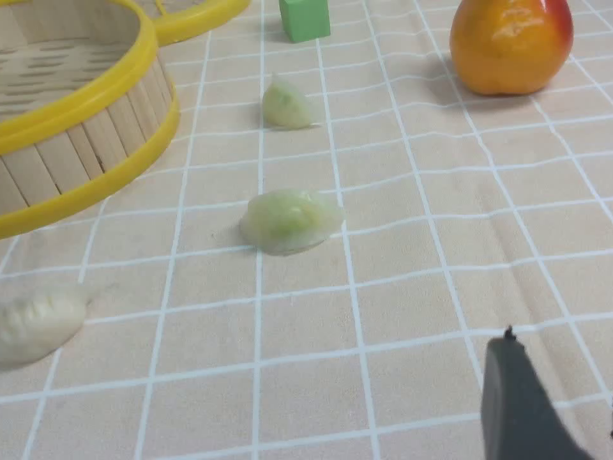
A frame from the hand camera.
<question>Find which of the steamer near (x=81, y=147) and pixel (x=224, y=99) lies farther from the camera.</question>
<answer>pixel (x=224, y=99)</answer>
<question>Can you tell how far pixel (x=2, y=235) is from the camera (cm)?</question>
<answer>approx. 35.2 cm</answer>
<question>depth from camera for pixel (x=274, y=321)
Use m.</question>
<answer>approx. 0.281 m</answer>
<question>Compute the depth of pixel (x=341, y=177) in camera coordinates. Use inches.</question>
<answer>approx. 14.0 in</answer>
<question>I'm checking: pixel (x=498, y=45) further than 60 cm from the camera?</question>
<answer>no</answer>
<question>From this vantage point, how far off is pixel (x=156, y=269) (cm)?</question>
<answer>approx. 31.8 cm</answer>
